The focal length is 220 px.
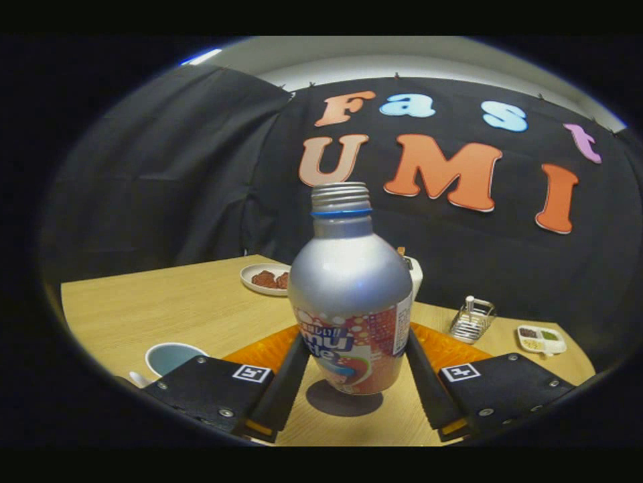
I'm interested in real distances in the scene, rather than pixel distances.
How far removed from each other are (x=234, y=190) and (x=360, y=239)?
0.94 metres

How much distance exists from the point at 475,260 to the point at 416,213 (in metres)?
0.26

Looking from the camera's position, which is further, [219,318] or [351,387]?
[219,318]

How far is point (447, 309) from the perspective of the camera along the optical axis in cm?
54.6

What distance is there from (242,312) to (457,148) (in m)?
0.81

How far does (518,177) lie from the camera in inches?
17.78

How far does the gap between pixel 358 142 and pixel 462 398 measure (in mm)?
856

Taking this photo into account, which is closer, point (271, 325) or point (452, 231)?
point (271, 325)

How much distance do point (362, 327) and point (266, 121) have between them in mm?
1118

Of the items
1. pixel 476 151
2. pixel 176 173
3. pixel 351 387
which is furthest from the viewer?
pixel 176 173

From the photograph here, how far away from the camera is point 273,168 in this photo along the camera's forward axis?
943 millimetres

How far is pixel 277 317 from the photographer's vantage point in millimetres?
435

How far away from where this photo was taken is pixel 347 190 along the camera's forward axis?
0.328 feet

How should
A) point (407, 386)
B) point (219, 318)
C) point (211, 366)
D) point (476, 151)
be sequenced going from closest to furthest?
point (211, 366), point (407, 386), point (219, 318), point (476, 151)

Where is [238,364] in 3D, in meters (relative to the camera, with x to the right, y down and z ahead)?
(-0.041, 0.063, 0.081)

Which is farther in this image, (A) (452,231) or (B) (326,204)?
(A) (452,231)

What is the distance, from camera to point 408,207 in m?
0.67

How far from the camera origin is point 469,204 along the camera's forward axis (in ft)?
1.83

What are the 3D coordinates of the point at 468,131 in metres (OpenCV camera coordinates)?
(0.471, -0.437, 0.523)

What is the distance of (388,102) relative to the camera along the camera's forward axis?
25.79 inches

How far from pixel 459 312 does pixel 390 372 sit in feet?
1.26

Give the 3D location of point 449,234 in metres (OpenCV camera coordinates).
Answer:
(0.398, -0.029, 0.606)

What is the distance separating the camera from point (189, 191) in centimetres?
78.7
